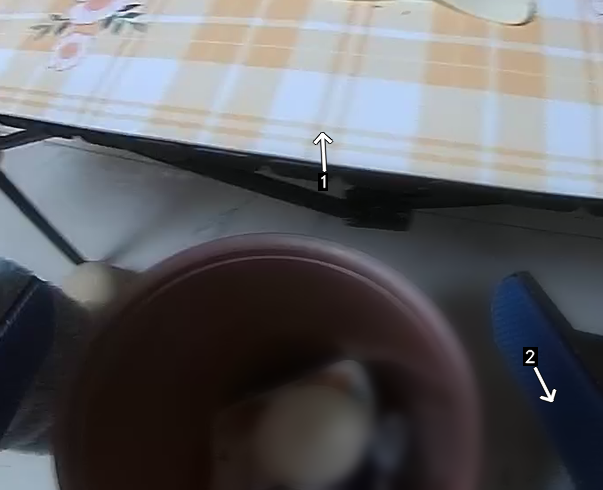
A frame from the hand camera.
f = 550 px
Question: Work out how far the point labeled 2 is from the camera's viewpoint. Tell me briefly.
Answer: 8.8 centimeters, roughly.

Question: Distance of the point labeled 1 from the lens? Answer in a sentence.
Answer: Its depth is about 20.0 centimeters.

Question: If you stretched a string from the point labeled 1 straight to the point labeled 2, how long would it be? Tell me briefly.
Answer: Looks like 13.7 centimeters.

